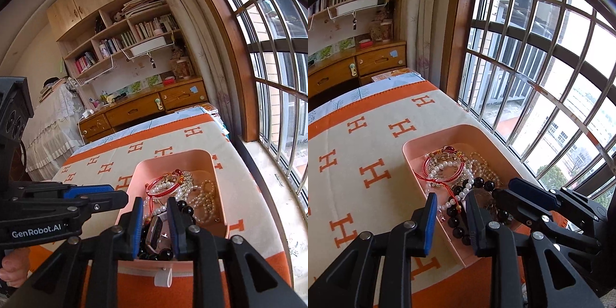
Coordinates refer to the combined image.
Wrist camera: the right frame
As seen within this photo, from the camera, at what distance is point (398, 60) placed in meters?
0.758

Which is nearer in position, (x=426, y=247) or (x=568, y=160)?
(x=426, y=247)

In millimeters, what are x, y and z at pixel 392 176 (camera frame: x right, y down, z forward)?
(-108, 35, 208)

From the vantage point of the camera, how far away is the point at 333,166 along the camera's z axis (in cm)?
19.1

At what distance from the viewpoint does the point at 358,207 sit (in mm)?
164

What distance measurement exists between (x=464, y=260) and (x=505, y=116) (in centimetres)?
70.3

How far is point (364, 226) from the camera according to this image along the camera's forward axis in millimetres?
150

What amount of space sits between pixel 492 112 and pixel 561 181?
527 mm

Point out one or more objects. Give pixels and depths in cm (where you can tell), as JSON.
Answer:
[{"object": "red cord bracelet", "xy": [443, 163]}, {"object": "orange-and-cream blanket", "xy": [331, 166], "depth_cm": 19.0}, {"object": "barred window", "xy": [556, 95]}, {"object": "pink tray", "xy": [450, 133], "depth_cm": 23.6}]

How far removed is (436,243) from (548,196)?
0.475ft

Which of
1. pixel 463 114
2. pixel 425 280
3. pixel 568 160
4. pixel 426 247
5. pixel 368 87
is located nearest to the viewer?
pixel 426 247

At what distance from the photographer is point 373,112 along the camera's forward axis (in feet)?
0.967

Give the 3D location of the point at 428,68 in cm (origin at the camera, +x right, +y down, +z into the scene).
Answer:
(-22.8, -63.5, 91.8)

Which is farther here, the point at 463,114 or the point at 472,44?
the point at 472,44

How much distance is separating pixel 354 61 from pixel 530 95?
0.983 m

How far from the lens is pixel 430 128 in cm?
28.6

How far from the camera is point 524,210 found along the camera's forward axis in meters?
0.107

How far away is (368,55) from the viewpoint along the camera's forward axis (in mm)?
608
